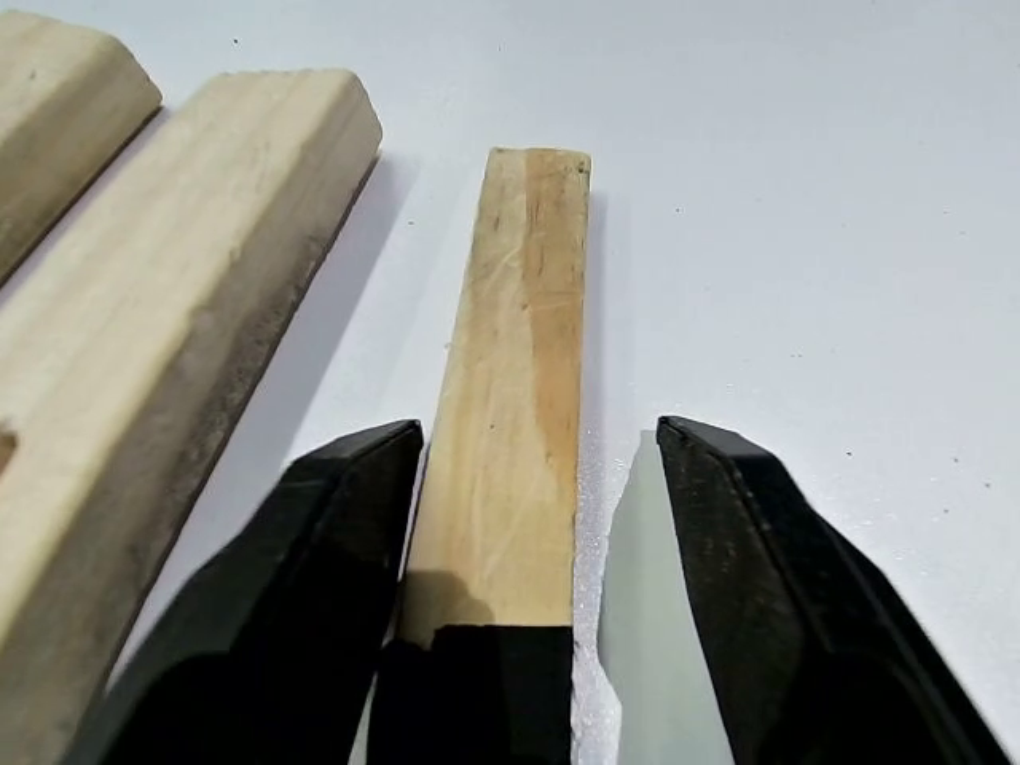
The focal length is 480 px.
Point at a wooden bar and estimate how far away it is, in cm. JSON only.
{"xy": [490, 561], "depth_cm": 7.7}
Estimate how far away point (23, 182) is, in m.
0.106
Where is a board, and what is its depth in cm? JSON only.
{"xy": [144, 330], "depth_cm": 8.3}
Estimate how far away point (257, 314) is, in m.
0.100
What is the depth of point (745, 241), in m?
0.124
